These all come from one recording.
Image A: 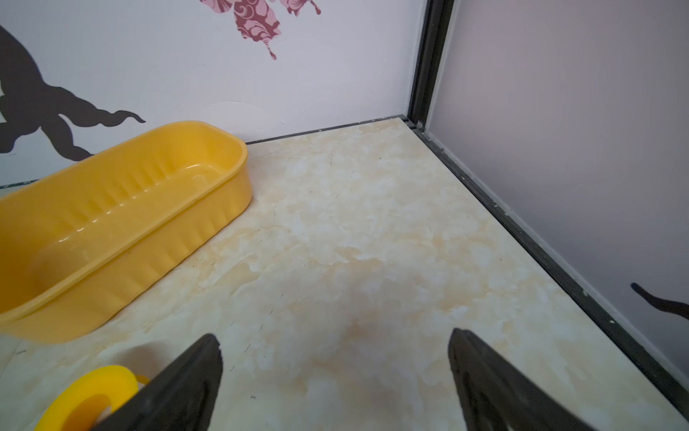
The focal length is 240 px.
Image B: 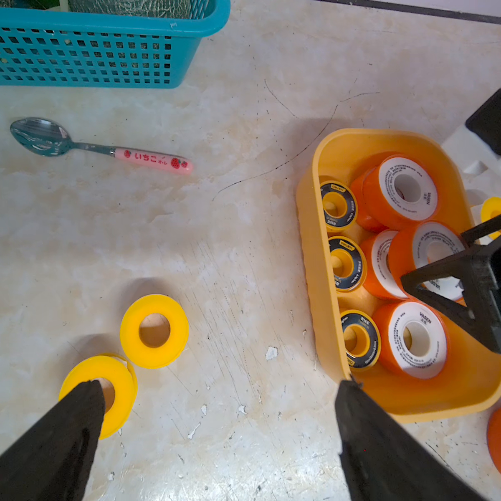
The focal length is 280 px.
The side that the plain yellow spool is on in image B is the left.
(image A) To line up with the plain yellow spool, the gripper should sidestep left.
